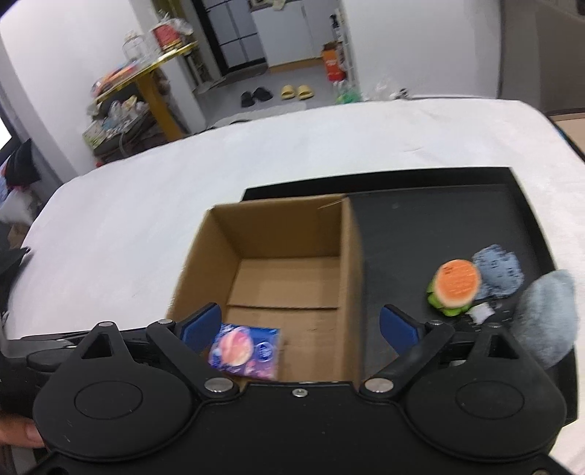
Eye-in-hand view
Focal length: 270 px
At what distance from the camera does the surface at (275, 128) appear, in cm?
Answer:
Roughly 58.7 centimeters.
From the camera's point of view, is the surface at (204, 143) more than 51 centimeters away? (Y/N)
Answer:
Y
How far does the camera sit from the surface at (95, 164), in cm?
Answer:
It's 124.7 centimeters away.
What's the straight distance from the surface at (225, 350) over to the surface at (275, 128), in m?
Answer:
roughly 0.503 meters
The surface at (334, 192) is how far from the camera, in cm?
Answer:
38.3 centimeters.
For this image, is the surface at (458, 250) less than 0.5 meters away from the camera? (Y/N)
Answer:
Y
